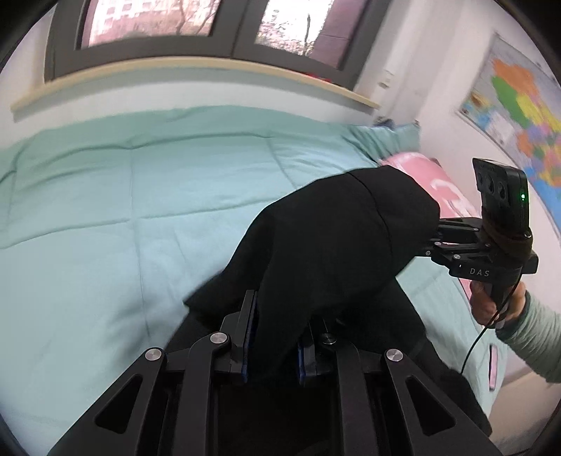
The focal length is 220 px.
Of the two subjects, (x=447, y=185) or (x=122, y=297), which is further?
(x=447, y=185)

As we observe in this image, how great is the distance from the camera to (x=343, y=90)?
689mm

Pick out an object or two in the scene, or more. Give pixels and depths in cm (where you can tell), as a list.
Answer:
- large black garment [337,246]
- teal quilt [123,196]: 36.1 cm
- map [519,119]
- pink pillow [449,186]: 69.5 cm
- wooden sill [175,62]

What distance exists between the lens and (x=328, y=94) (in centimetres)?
70.9

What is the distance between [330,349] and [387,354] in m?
0.023

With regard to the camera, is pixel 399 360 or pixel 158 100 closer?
pixel 399 360

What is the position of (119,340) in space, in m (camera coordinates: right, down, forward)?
(-0.218, 0.139, 0.216)

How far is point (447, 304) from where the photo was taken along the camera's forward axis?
487mm

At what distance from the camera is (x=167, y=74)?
1.373 feet

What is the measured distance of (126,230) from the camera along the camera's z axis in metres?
0.326

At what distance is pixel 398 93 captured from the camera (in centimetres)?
73.4

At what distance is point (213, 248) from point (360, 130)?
2.472 feet

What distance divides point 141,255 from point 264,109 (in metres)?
0.618

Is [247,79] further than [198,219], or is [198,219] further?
[247,79]

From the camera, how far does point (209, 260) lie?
1.139 feet

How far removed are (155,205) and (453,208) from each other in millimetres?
941

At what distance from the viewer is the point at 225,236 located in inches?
15.34

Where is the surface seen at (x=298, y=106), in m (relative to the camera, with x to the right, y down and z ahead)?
(0.085, -0.509, 0.708)
